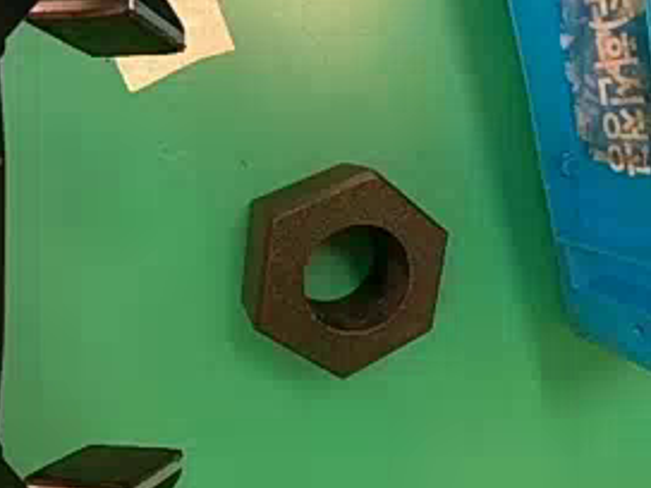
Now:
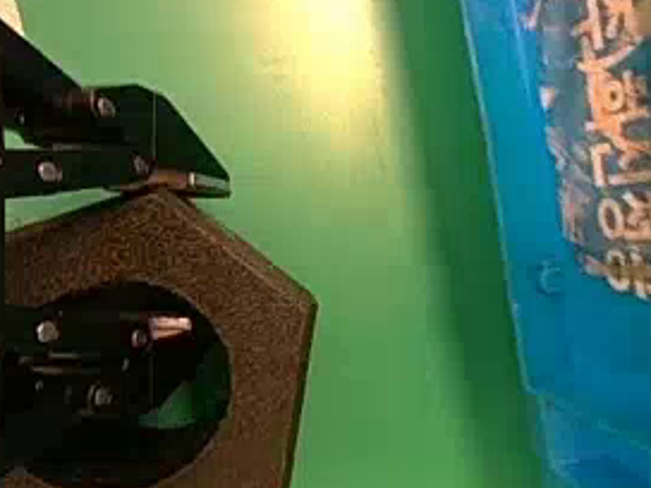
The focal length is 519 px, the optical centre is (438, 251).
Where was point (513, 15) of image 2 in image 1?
out of view
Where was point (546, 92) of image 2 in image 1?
[565, 38]
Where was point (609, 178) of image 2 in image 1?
[610, 100]
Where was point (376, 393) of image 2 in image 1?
[461, 251]
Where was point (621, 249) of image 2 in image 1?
[618, 145]
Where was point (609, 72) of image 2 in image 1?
[611, 32]
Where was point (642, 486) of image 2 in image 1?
[632, 288]
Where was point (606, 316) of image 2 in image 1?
[608, 188]
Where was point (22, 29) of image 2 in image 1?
[226, 34]
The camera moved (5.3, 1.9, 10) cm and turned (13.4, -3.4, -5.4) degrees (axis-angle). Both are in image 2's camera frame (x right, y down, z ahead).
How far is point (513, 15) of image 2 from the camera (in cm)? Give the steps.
Match in image 1: out of view, so can't triangulate
Depth ≈ 19.8 cm
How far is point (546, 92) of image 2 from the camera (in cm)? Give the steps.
Match in image 1: (565, 38)
Lens distortion: small
Corrected for the turn = (565, 38) rotated by (-13.4, 3.4, 5.4) degrees = (602, 181)
Shift in y = 181 - 92 = 89 px
Pixels from centre = 181 - 251 = -70 px
Depth = (focal length * move down - pixels from centre * move ahead) / shift = (519 * 1.9 - (-70) * 10) / 89 = (986.1 - (-700)) / 89 = 1686.1 / 89 = 18.9 cm
